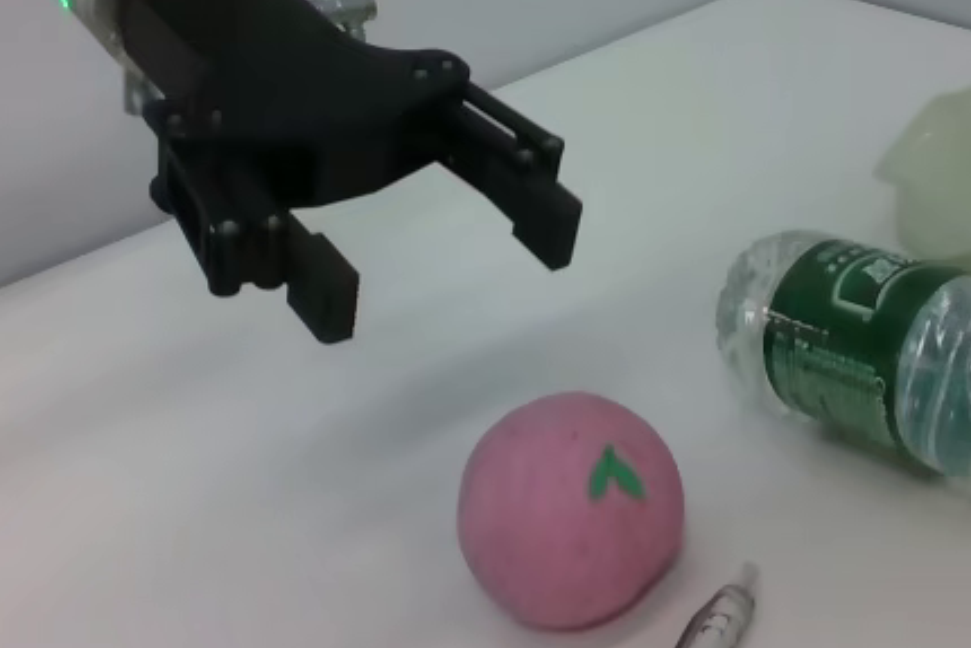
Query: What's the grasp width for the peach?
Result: Approximately 6.8 centimetres
